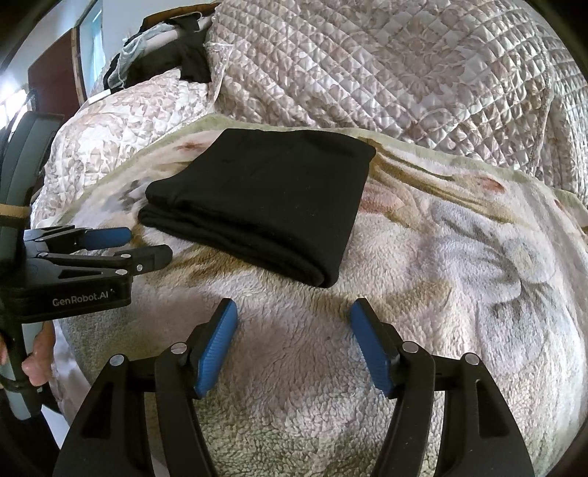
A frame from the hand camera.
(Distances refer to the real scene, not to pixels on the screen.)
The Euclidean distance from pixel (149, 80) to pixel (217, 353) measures 608 millimeters.
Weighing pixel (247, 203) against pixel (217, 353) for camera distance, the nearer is pixel (217, 353).
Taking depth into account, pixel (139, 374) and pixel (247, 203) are 119 millimeters apart.
